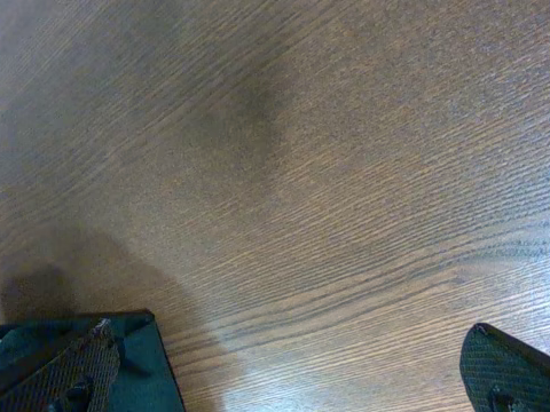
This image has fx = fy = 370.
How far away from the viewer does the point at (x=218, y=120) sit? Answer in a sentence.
The point at (x=218, y=120) appears at a camera distance of 25.6 centimeters.
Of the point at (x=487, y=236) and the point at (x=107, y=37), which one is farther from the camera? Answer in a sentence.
Of the two, the point at (x=107, y=37) and the point at (x=487, y=236), the farther is the point at (x=107, y=37).
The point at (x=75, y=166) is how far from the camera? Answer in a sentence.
The photo places the point at (x=75, y=166) at a depth of 31.5 centimeters.
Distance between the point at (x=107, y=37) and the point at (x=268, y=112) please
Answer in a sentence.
A straight line from the point at (x=107, y=37) to the point at (x=268, y=112) would be 14.3 centimeters long.
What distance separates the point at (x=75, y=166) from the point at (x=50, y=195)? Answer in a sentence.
Between the point at (x=75, y=166) and the point at (x=50, y=195), the distance is 4.2 centimeters.
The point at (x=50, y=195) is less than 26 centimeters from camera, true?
No.
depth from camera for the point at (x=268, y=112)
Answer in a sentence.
The camera is separated from the point at (x=268, y=112) by 24.1 centimeters.
